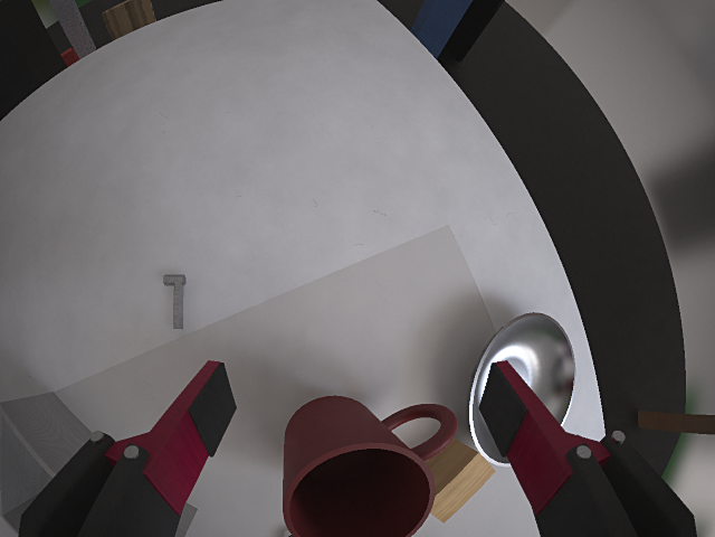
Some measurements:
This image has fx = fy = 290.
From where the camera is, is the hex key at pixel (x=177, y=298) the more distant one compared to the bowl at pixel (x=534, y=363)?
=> No.
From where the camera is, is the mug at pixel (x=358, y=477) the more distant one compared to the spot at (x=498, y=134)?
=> No.
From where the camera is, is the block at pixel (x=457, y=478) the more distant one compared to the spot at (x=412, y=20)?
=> No.
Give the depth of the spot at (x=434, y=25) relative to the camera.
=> 126.9 cm.
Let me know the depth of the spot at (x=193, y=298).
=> 18.6 cm.
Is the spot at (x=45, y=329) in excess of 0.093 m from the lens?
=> Yes.
